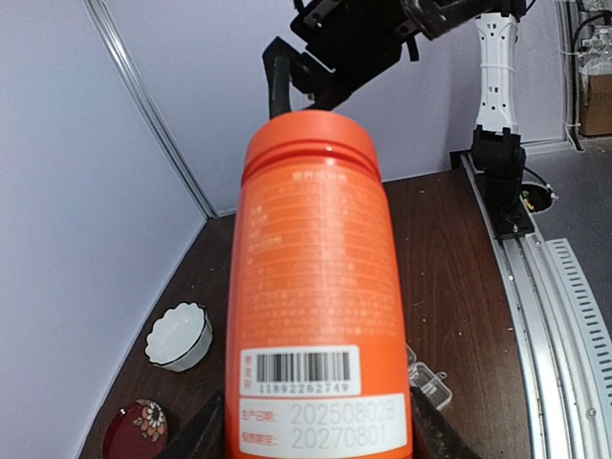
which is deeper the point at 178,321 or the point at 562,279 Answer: Farther: the point at 178,321
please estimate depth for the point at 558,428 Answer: Approximately 0.235 m.
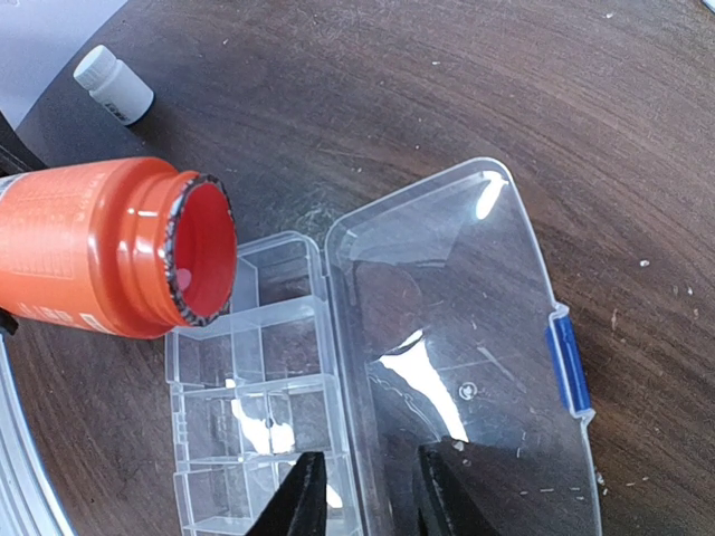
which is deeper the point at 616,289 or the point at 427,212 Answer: Farther: the point at 427,212
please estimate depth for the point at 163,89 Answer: Approximately 0.230 m.
